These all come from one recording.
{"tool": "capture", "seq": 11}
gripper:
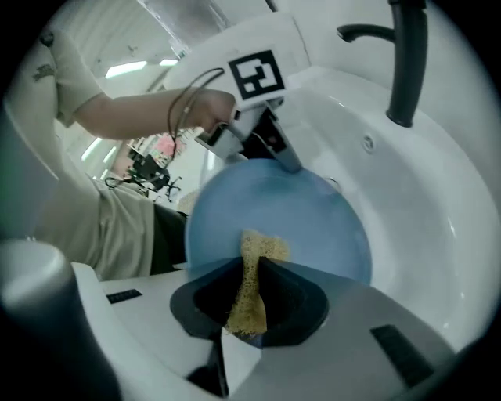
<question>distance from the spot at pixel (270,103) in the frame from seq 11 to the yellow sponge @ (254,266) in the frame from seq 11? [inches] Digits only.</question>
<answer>7.3</answer>
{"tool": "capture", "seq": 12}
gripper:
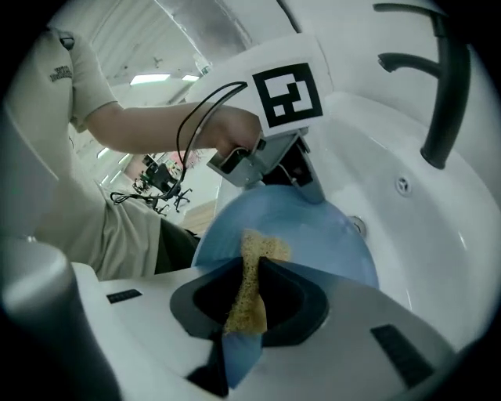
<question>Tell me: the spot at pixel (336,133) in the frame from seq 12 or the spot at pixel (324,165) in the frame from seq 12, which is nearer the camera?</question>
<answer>spot at pixel (336,133) in the frame from seq 12</answer>
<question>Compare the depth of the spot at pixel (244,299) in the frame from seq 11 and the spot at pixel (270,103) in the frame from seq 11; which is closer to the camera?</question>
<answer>spot at pixel (244,299) in the frame from seq 11</answer>
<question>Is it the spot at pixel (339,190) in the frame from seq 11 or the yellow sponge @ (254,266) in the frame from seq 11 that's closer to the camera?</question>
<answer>yellow sponge @ (254,266) in the frame from seq 11</answer>
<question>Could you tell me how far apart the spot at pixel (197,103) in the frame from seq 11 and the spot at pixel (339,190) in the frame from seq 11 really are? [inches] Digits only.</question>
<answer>11.8</answer>
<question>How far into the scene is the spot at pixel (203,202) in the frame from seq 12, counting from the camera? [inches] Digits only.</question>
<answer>104.6</answer>
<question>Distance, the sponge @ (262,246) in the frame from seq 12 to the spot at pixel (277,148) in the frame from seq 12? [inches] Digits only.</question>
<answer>3.8</answer>
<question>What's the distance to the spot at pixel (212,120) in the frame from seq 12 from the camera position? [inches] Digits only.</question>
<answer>5.2</answer>
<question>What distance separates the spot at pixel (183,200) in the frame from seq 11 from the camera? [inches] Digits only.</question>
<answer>106.8</answer>
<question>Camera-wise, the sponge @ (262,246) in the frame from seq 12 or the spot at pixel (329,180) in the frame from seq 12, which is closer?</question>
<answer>sponge @ (262,246) in the frame from seq 12</answer>
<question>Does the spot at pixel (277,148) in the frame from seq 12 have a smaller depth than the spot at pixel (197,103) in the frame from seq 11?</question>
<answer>Yes</answer>
